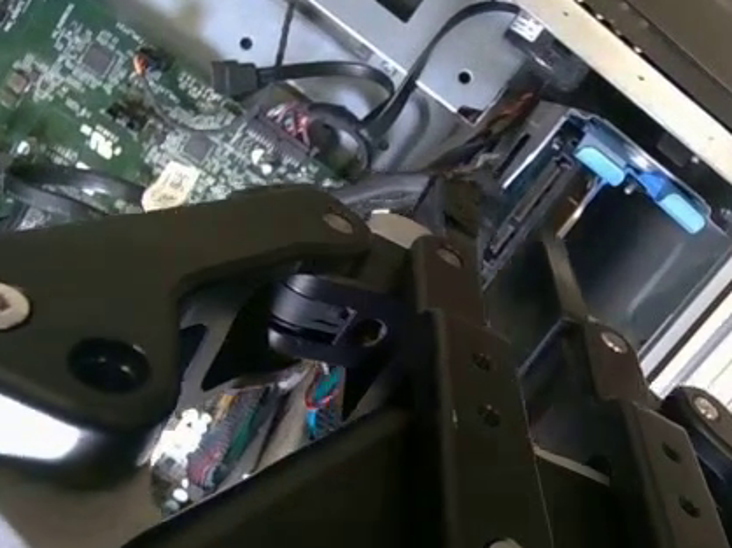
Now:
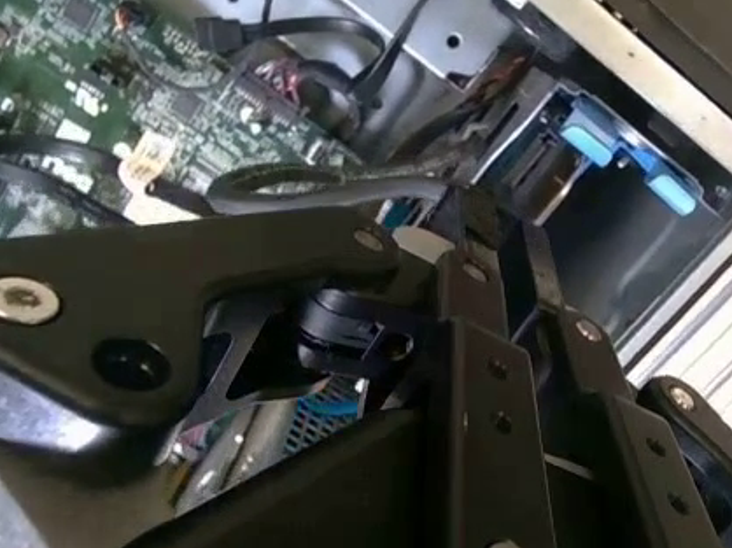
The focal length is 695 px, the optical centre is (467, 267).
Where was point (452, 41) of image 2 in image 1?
[463, 77]
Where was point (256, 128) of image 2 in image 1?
[267, 169]
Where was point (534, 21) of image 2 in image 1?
[547, 52]
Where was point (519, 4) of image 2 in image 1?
[532, 36]
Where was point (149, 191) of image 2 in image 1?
hidden
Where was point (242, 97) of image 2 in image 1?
[253, 139]
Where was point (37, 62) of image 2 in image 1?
[54, 107]
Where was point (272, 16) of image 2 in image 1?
[285, 60]
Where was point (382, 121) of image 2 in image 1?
[389, 162]
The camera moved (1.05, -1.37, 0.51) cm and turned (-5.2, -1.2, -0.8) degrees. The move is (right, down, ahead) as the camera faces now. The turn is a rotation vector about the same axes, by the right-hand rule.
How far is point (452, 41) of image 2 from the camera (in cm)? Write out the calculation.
Match in image 1: (463, 77)
Lens distortion: small
With the camera's turn undone = (463, 77) rotated by (5.2, 1.2, 0.8) degrees = (481, 7)
Disparity in y = 7 − 41 = -34 px
Pixels from centre = 7 − 267 = -260 px
Depth = (focal length × move down − pixels from centre × move ahead) ÷ disparity = (695 × (-1.37) − (-260) × 0.51) ÷ (-34) = (-952.15 − (-132.6)) ÷ (-34) = -819.55 ÷ (-34) = 24.1 cm
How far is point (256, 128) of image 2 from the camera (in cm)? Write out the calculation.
Match in image 1: (267, 169)
Lens distortion: small
With the camera's turn undone = (267, 169) rotated by (5.2, 1.2, 0.8) degrees = (281, 102)
Disparity in y = 102 − 128 = -26 px
Pixels from centre = 102 − 267 = -165 px
Depth = (focal length × move down − pixels from centre × move ahead) ÷ disparity = (695 × (-1.37) − (-165) × 0.51) ÷ (-26) = (-952.15 − (-84.15)) ÷ (-26) = -868 ÷ (-26) = 33.4 cm
